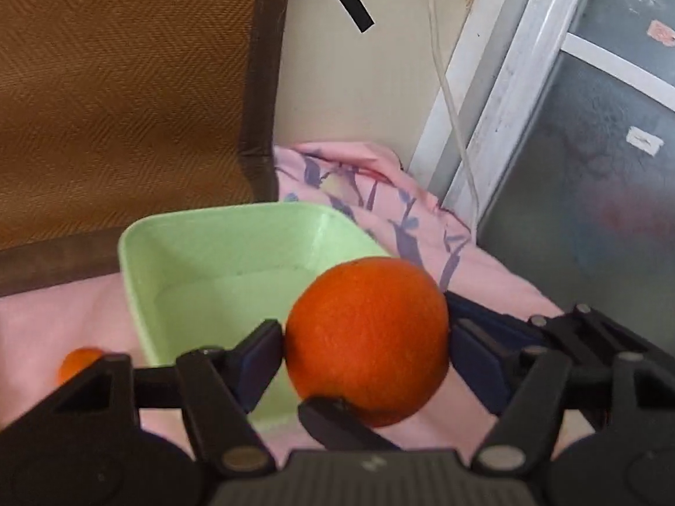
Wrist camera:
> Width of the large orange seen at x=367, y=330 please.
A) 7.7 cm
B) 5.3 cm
B)
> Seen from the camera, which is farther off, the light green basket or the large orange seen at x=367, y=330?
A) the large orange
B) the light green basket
B)
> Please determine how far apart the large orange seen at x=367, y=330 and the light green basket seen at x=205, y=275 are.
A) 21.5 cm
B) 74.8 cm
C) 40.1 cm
A)
